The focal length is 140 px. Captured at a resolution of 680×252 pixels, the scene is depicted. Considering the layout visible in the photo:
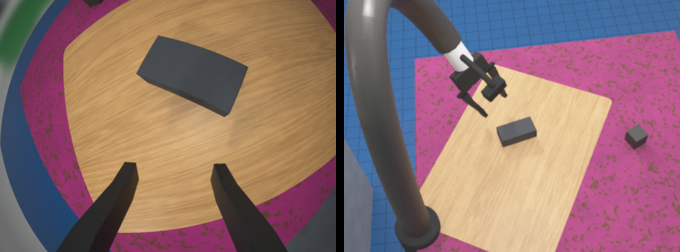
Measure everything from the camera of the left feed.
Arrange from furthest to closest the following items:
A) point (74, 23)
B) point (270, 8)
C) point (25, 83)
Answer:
point (25, 83) > point (74, 23) > point (270, 8)

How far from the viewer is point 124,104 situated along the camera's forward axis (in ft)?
0.469

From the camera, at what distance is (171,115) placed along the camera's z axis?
0.130m

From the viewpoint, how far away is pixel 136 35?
0.144m

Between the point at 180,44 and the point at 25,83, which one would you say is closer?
the point at 180,44

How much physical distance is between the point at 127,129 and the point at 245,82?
126 mm

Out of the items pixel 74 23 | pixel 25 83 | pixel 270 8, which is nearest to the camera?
pixel 270 8

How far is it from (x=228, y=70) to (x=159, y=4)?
0.463 feet

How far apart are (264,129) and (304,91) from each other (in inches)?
2.75

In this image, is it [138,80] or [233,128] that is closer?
[233,128]

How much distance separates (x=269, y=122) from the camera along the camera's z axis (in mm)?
106

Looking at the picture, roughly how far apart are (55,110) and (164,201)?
217mm

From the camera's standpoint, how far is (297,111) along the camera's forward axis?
9.8cm

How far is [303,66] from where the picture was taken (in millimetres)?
94

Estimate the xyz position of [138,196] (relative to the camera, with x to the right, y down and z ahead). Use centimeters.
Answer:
(-3.2, 7.6, 13.6)

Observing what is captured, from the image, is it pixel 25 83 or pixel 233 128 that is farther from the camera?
pixel 25 83

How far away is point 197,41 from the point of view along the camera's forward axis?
12.6cm

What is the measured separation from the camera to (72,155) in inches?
6.52

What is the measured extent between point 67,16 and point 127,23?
0.232 m

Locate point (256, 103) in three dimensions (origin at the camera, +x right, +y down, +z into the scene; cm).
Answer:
(8.0, -2.0, 11.0)

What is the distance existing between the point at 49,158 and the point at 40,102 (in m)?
0.114

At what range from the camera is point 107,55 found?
0.503ft

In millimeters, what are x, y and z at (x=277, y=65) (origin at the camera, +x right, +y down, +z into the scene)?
(110, -63, 104)
